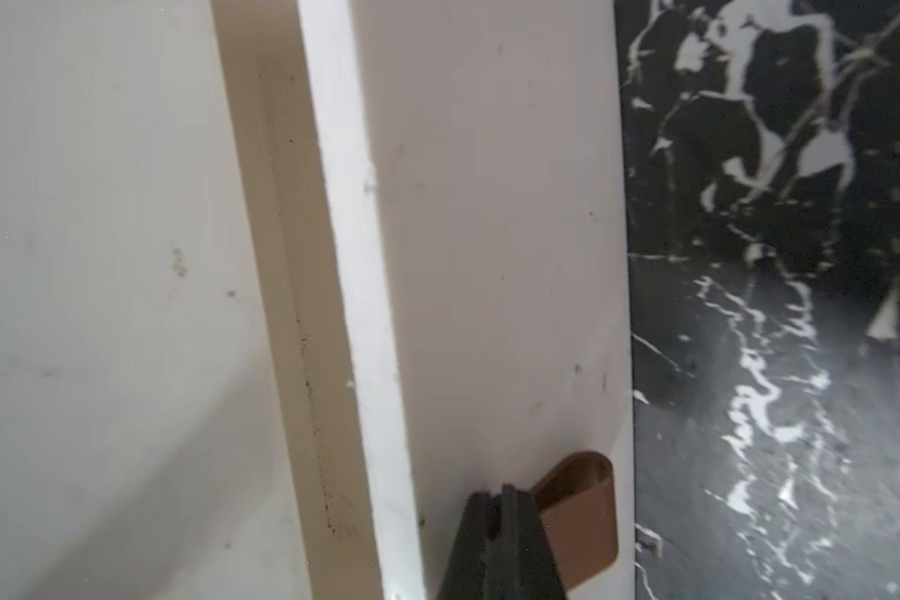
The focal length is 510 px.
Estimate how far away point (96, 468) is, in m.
0.09
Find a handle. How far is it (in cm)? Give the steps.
Location: (581, 515)
Opposite edges: (563, 458), (603, 570)
Span in the image = √((603 - 563)² + (570 - 458)²) = 119 px
Physical span ≈ 2.6 cm
Distance = focal length · physical span / span in the image = 510 · 2.6 / 119 = 11.1 cm
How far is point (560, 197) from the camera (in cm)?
11.3
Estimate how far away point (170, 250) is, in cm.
9.7
